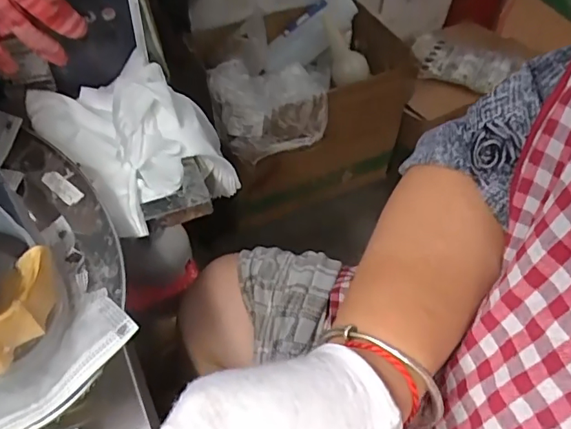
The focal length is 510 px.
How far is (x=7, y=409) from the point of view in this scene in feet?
0.975

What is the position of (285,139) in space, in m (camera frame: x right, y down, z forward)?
(0.001, -0.138, 0.941)

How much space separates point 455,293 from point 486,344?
0.029 metres

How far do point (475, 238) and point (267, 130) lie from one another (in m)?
0.673

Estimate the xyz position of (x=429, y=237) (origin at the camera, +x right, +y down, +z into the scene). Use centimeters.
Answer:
(8.0, 1.3, 28.2)

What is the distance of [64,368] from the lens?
0.308 metres

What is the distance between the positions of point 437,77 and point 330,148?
1.281 feet

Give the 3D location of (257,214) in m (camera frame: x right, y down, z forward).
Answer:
(-0.066, 0.001, 1.187)

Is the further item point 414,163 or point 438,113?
point 438,113

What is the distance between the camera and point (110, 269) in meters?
0.354

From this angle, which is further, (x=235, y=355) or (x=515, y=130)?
(x=235, y=355)

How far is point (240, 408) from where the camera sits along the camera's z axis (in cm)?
17.7

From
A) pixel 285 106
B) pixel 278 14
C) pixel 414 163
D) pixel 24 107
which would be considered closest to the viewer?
pixel 414 163

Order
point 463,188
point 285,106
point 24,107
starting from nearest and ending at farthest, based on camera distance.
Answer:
point 463,188 → point 24,107 → point 285,106

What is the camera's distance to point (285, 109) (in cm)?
95.6

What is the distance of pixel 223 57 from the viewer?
3.354 feet

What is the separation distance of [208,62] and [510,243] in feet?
2.747

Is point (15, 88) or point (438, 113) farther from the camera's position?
point (438, 113)

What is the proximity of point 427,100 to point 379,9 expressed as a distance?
0.356 m

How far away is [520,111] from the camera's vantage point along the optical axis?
0.273 meters

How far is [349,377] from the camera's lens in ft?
0.636

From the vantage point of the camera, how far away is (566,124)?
24.5cm

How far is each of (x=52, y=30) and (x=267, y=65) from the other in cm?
78.5
